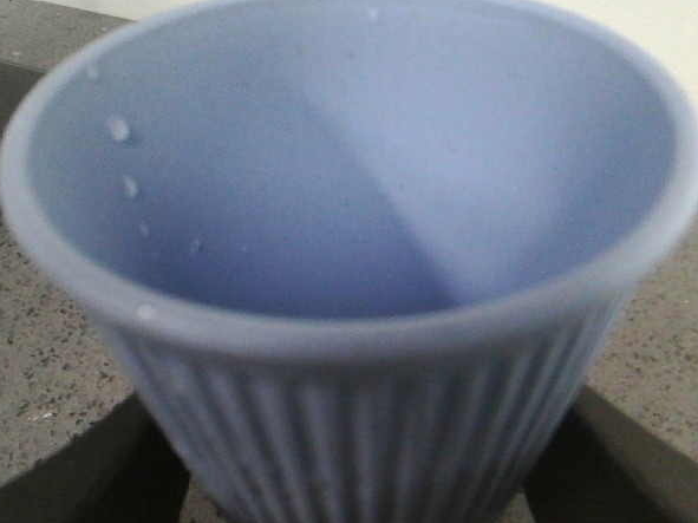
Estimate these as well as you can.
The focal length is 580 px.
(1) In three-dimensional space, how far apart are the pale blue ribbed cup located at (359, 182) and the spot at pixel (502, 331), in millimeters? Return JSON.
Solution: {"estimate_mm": 71}
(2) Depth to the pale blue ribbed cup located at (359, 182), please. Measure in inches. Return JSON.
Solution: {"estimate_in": 4.6}
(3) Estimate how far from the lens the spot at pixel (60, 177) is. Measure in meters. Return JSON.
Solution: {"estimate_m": 0.075}
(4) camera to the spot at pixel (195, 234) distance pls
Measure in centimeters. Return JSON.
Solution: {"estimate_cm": 10.4}
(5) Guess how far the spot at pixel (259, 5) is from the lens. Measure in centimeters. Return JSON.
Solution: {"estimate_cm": 9.6}
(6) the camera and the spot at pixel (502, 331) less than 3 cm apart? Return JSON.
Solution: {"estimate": false}
